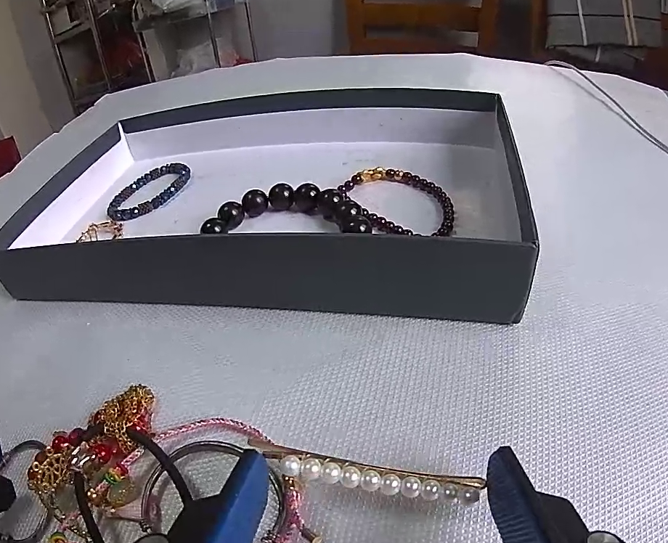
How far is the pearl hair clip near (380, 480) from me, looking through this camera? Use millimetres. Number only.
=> 122
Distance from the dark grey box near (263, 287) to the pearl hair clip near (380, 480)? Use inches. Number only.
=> 3.6
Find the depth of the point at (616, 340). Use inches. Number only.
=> 6.1
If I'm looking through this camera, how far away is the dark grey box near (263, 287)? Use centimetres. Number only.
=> 18.2
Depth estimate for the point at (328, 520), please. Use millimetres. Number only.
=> 119
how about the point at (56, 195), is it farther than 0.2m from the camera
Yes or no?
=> Yes.
